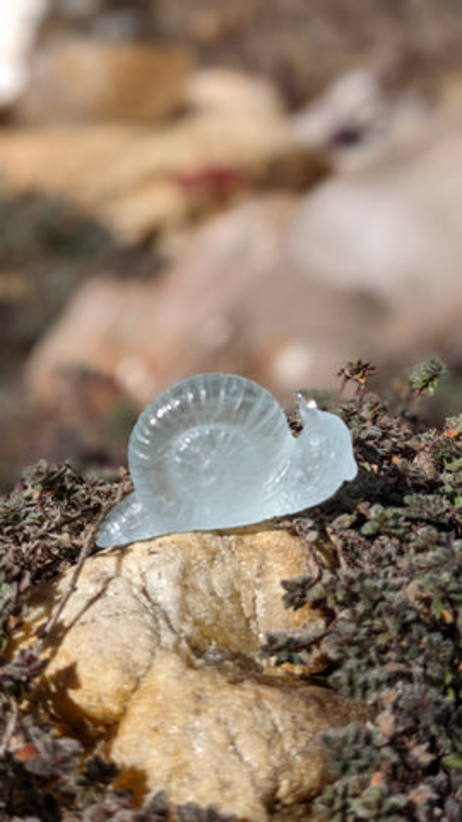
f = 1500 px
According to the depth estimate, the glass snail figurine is 30.7 cm from the camera.
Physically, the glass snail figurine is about 5.2 cm in length.
